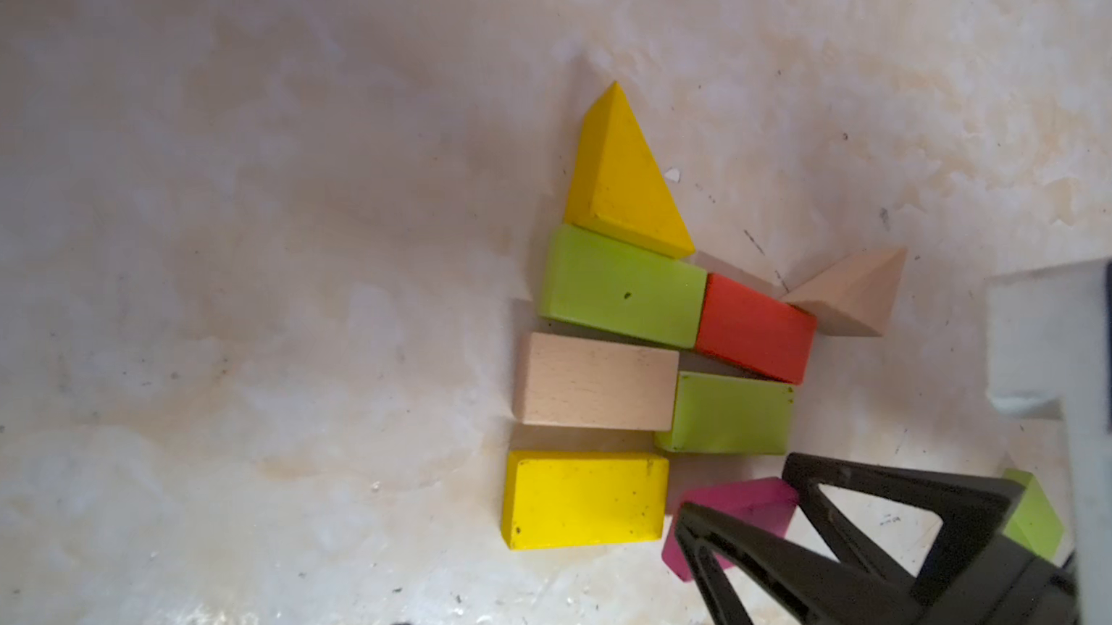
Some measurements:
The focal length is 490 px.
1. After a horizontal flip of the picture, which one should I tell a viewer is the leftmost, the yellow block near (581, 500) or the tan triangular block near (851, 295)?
The tan triangular block
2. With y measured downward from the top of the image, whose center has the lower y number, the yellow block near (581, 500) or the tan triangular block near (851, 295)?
The tan triangular block
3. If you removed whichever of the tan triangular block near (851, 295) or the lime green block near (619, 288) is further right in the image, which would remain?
The lime green block
